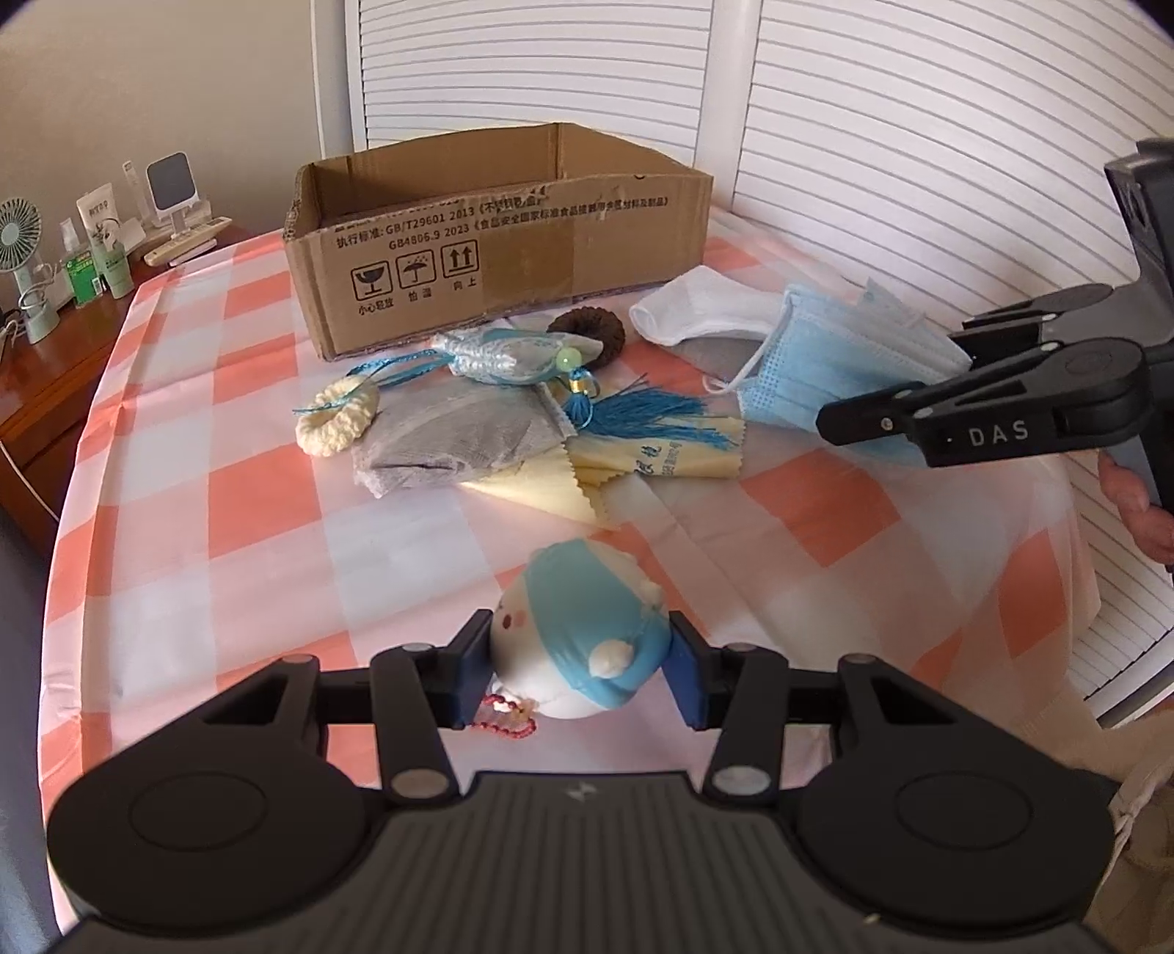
Question: Which way should the camera pan to push the cardboard box at (405, 240) out of the frame as quickly as possible: left or right?
Answer: Right.

Question: Which side of the cardboard box at (405, 240) do I nudge, right or left, so it ends up closer to the middle of the image?
Answer: Left.

Question: In a top-to-bottom list of what's in the photo, would the round blue-and-white plush toy at (580, 624) be placed ahead of the teal tassel at (633, 412)?
Answer: No.

